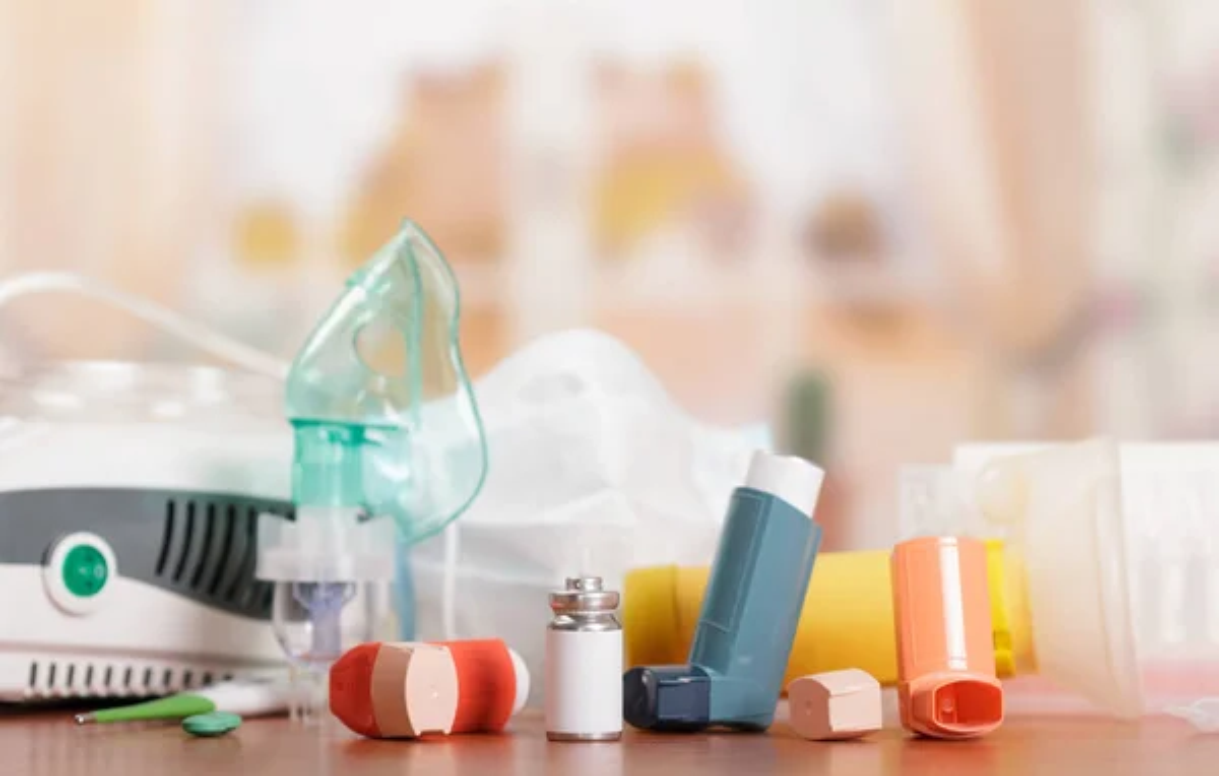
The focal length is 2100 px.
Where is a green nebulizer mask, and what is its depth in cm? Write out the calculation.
Location: (368, 454)
Edges: (299, 714), (421, 230)
Size in the image = √((421 − 299)² + (714 − 230)²) = 499 px
Actual size ≈ 17.5 cm
Distance from the camera = focal length × actual size / size in the image = 2100 × 17.5 / 499 = 73.6 cm
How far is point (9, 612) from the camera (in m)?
0.697
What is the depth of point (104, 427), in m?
0.743
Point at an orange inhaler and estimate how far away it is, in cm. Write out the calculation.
Location: (945, 638)
Edges: (935, 537), (955, 738)
Size in the image = √((955 − 935)² + (738 − 537)²) = 202 px
Actual size ≈ 6.1 cm
Distance from the camera = focal length × actual size / size in the image = 2100 × 6.1 / 202 = 63.4 cm
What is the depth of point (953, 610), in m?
0.638
